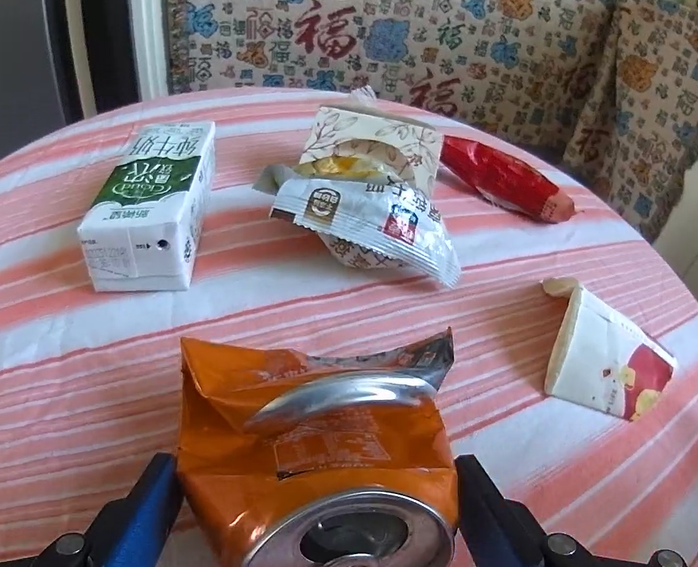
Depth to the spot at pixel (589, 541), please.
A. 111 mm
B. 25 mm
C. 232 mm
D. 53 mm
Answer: A. 111 mm
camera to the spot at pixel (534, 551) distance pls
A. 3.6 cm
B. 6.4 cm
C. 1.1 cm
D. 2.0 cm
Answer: B. 6.4 cm
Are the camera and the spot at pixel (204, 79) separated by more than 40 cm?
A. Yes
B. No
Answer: A. Yes
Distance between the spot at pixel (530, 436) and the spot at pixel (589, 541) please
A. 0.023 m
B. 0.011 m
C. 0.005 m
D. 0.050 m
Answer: D. 0.050 m
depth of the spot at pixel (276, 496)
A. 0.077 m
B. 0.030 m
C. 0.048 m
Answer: A. 0.077 m
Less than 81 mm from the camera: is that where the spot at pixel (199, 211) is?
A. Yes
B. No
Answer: B. No
